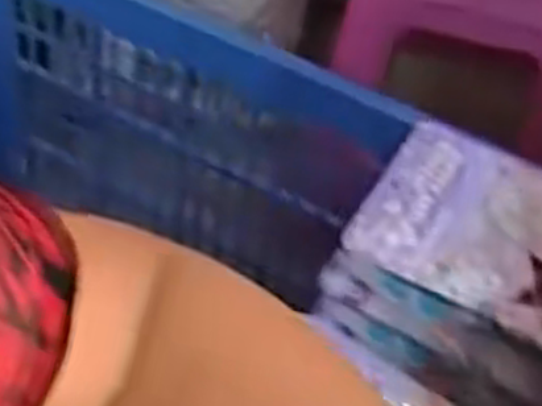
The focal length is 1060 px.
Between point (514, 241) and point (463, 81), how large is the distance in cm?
77.1

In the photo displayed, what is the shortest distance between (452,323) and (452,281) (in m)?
0.041

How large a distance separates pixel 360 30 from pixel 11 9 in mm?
413

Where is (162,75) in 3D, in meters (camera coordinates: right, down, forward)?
(-0.142, -0.167, 1.384)

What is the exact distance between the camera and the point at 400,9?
1.210 m

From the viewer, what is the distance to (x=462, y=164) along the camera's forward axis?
36.42 inches

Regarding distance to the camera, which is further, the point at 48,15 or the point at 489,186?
the point at 48,15

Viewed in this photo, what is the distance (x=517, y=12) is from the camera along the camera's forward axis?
1.153 m

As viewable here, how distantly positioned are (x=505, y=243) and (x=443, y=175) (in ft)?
0.287

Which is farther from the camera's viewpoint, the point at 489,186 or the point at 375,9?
the point at 375,9

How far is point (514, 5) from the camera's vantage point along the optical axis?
3.764ft

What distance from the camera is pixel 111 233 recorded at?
1.182 feet

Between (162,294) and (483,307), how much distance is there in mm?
538

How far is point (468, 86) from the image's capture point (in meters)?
1.620

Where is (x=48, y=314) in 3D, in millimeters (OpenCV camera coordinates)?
(-62, 31, 291)

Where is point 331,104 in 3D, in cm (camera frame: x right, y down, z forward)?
(5.9, -9.6, 103.9)

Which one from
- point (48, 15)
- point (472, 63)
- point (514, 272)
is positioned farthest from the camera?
point (472, 63)

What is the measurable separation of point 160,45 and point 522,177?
15.60 inches

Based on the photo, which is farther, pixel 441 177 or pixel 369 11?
pixel 369 11

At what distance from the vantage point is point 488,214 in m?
0.894

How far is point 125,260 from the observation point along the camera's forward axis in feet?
1.167

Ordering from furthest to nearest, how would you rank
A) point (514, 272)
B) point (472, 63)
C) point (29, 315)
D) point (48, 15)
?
point (472, 63), point (48, 15), point (514, 272), point (29, 315)

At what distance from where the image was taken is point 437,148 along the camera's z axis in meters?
0.934
